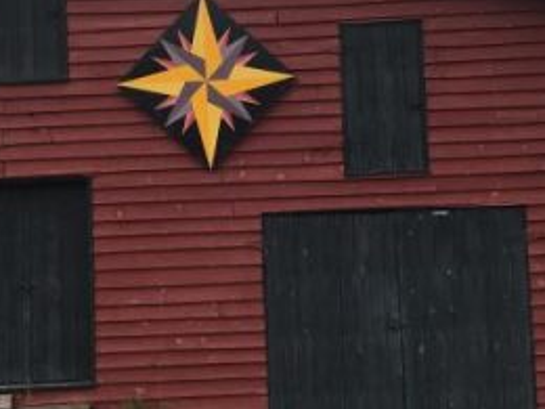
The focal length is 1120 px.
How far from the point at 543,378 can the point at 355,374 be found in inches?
67.2

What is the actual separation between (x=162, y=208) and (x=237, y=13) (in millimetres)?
1965

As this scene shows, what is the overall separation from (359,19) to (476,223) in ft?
7.16

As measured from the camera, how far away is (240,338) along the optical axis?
34.0ft

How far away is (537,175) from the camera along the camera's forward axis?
10438mm

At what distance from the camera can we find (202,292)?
34.1 ft

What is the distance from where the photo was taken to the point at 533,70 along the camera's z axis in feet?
34.3

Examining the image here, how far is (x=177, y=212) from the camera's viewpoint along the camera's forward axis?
10.4 m

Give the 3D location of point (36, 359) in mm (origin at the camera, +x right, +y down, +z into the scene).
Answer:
(-2192, 1439, 10439)

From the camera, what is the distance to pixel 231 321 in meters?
10.4

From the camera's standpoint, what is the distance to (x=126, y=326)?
1035cm

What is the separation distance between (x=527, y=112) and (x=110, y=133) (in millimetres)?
3879

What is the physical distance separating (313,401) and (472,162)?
264 cm

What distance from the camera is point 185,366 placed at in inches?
407

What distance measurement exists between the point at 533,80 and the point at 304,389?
354 centimetres

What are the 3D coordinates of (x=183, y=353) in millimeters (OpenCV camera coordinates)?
(-819, 1362, 10348)

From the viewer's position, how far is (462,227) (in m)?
10.4

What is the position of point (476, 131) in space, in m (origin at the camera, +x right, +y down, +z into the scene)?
(1.89, -0.68, 10.44)
